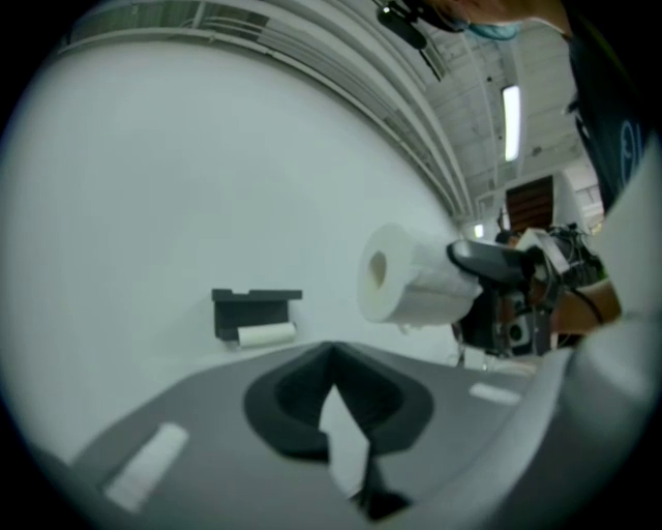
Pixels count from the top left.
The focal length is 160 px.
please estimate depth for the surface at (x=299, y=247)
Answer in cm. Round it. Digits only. 46
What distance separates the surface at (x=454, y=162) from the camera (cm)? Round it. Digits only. 117
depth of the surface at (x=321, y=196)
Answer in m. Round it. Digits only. 0.57
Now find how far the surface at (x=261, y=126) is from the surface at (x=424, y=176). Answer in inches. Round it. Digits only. 75
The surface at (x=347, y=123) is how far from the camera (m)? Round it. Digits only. 0.93
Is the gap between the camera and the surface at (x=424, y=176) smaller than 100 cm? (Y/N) N
